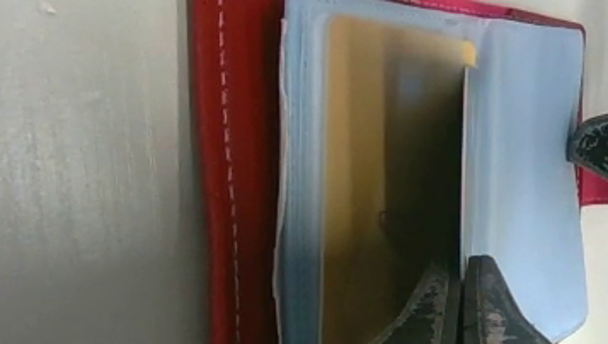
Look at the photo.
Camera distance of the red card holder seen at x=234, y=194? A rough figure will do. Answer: ~12 cm.
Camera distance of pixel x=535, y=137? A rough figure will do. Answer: ~20 cm.
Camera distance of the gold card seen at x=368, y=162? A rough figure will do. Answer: ~14 cm.
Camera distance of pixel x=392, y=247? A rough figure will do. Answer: ~15 cm.
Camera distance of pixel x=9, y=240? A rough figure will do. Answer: ~10 cm.
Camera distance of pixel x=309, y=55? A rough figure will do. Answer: ~13 cm.
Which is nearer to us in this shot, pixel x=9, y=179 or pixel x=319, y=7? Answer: Pixel x=9, y=179.
